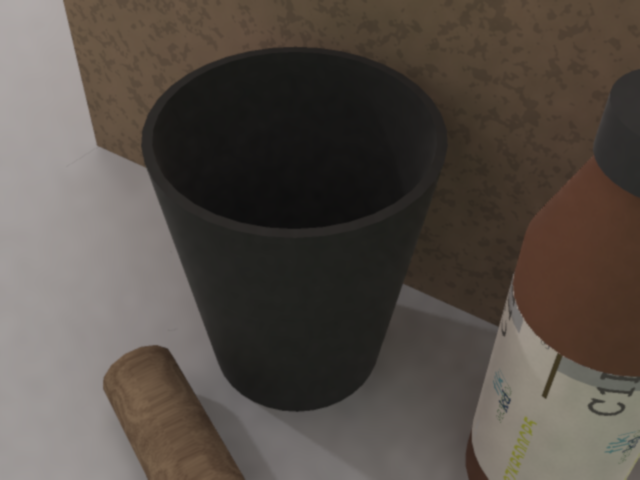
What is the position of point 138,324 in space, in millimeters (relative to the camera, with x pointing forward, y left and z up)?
(299, 67, -31)

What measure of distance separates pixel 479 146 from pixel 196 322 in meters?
0.123

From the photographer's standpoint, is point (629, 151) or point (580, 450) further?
point (580, 450)

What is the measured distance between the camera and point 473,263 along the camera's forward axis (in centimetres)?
28.7

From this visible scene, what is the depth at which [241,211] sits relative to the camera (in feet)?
0.926

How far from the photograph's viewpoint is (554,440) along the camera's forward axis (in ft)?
0.683

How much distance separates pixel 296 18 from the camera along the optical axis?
26.1 cm

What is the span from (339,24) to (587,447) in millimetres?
144

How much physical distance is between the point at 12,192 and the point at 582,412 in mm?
257

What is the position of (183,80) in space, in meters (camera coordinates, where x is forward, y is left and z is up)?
(0.241, 0.041, 0.048)

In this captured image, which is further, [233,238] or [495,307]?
[495,307]

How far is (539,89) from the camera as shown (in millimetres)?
229

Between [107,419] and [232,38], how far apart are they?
0.137m

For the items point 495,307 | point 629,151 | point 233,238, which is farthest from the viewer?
point 495,307

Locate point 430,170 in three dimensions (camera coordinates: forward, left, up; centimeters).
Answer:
(21.4, -2.9, 1.8)

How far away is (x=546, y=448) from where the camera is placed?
212 mm

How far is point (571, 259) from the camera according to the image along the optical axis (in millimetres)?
176

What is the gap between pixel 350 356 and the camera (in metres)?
0.253

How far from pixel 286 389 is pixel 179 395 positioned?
0.113 ft

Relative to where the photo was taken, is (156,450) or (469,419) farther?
(469,419)

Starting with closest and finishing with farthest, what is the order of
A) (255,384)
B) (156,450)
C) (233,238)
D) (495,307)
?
1. (233,238)
2. (156,450)
3. (255,384)
4. (495,307)

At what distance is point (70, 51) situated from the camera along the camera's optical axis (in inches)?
16.80

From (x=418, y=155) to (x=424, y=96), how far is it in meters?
0.018
